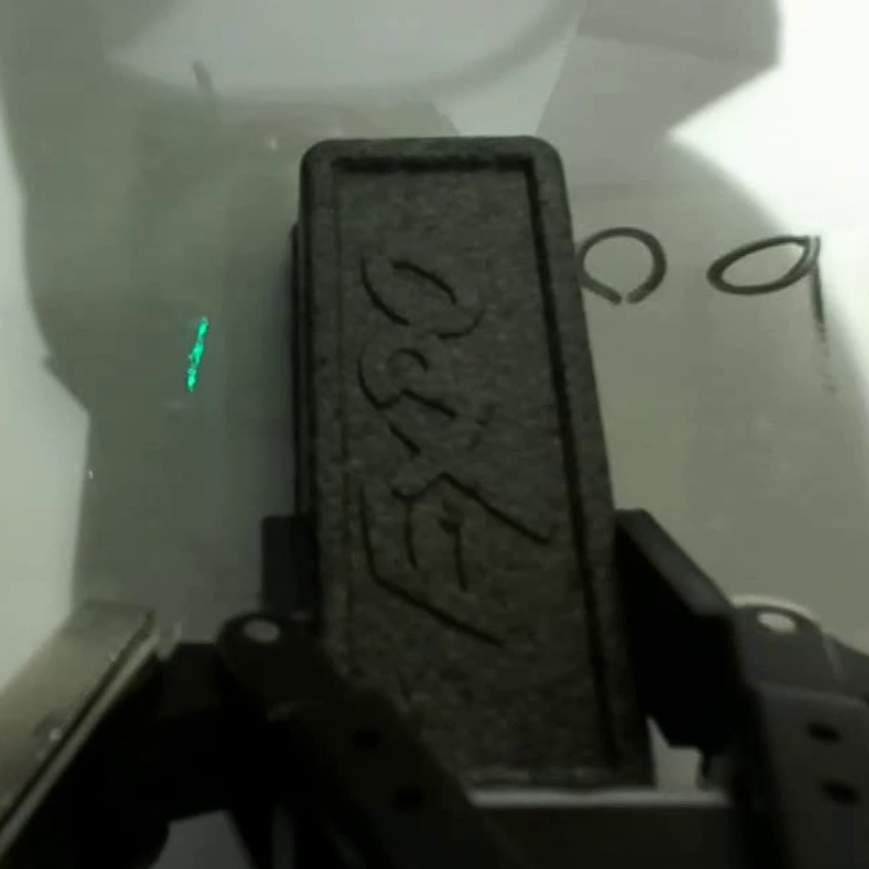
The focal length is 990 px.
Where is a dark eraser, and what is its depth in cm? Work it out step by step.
Location: (456, 502)
Opposite edges: (302, 486), (602, 444)
Size in pixels = sqrt((602 - 302)**2 + (486 - 444)**2) = 303 px
Physical size ~ 4.7 cm
Depth = focal length * physical size / size in pixels = 990 * 4.7 / 303 = 15.4 cm
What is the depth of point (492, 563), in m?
0.146
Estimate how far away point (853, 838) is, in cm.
8.0
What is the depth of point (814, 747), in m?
0.093
